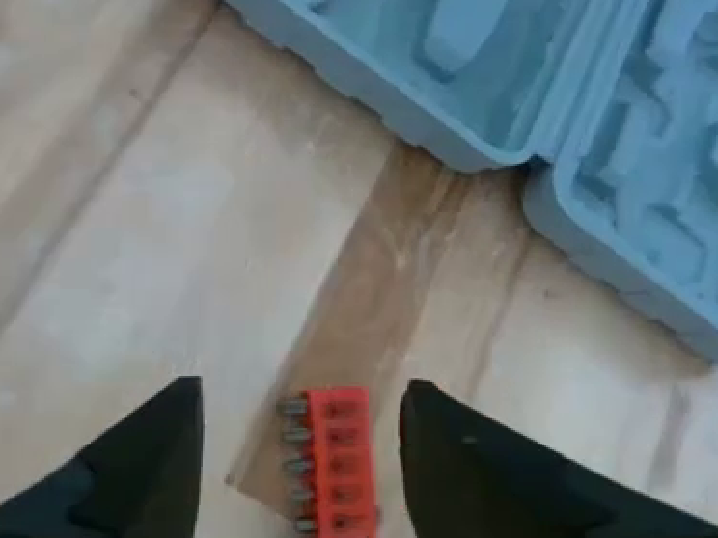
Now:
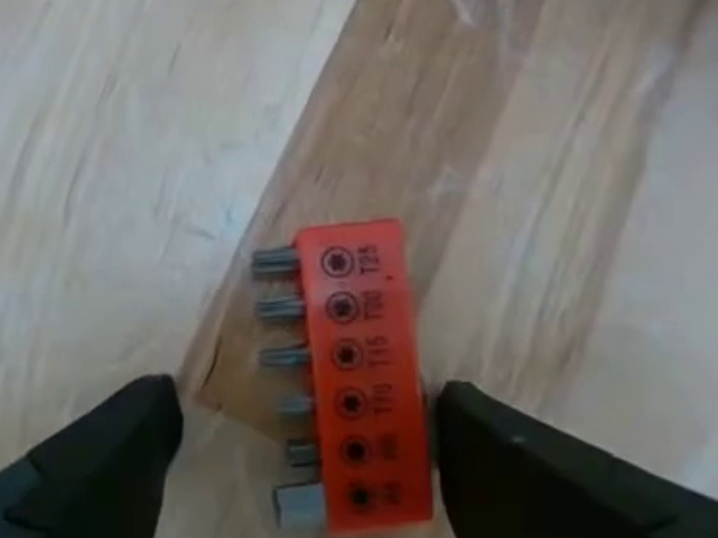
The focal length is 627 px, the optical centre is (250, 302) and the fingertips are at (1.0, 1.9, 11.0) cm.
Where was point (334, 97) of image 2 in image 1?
[328, 306]
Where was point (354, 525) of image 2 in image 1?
out of view
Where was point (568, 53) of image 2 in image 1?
[453, 290]
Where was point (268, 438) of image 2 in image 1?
[282, 516]
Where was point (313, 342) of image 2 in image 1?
[318, 456]
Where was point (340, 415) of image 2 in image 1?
[331, 501]
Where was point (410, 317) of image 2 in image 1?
[370, 446]
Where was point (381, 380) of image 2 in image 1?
[354, 482]
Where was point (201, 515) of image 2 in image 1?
out of view
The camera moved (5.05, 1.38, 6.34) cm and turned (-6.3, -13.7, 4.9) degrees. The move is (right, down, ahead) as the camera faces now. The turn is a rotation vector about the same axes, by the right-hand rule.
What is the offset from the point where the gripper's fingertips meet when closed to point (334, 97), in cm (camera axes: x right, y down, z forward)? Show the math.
In image 1: (328, 306)
Lens distortion: small
Without the rotation = (328, 306) rotated by (6.3, 13.7, -4.9) degrees = (486, 221)
Parallax in x = 486 − 334 = 152 px
Pixels from centre = 486 − 250 = 236 px
Depth = (focal length × move right − pixels from centre × move ahead) ÷ parallax = (627 × 5.05 − 236 × 6.34) ÷ 152 = (3166.35 − 1496.24) ÷ 152 = 1670.11 ÷ 152 = 11.0 cm
Right of the camera = (x − centre x) × depth ÷ focal length = (334 − 250) × 11.0 ÷ 627 = 1.5 cm
Down from the camera = (y − centre y) × depth ÷ focal length = (97 − 302) × 11.0 ÷ 627 = -3.6 cm
Offset = (right, down, depth) − fingertips = (1.5, -3.6, 11.0) − (1.0, 1.9, 11.0) = (0.5, -5.5, 0.0) cm
Between the fingers? no
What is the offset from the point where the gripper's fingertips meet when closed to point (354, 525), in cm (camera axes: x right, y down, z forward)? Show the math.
In image 1: out of view, so can't triangulate
Depth by eye ≈ 9.8 cm
Right of the camera = (x − centre x) × depth ÷ focal length = (354 − 250) × 9.8 ÷ 627 = 1.6 cm
Down from the camera = (y − centre y) × depth ÷ focal length = (525 − 302) × 9.8 ÷ 627 = 3.5 cm
Offset = (right, down, depth) − fingertips = (1.6, 3.5, 9.8) − (1.0, 1.9, 11.0) = (0.6, 1.6, -1.2) cm
Between the fingers? maybe
